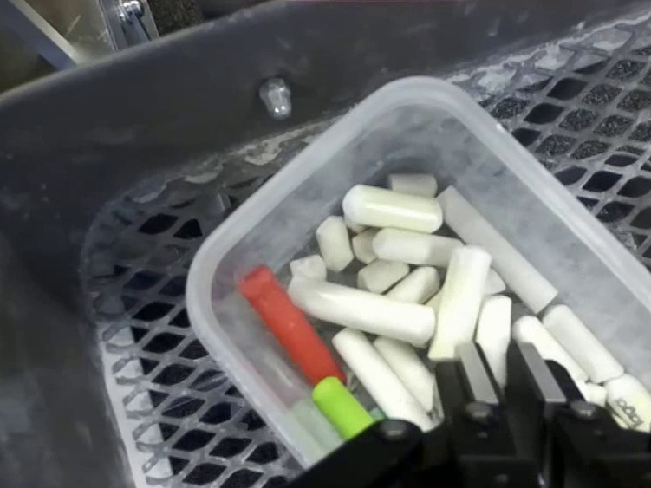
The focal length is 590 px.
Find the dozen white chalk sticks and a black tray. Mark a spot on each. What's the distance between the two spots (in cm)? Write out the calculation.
Dozen white chalk sticks: at (362, 309), depth ≈ 16.9 cm
Black tray: at (87, 113), depth ≈ 14.5 cm
Difference in the image plane ≈ 8.2 cm
Depth difference = 16.9 - 14.5 = 2.4 cm
Straight-line distance = sqrt(difference in the image plane^2 + depth difference^2) = sqrt(8.2^2 + 2.4^2) = 8.5 cm
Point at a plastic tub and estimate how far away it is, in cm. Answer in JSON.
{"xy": [419, 89], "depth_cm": 14.6}
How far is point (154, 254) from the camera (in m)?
0.19
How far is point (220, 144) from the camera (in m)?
0.19
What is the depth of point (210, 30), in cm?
13.0
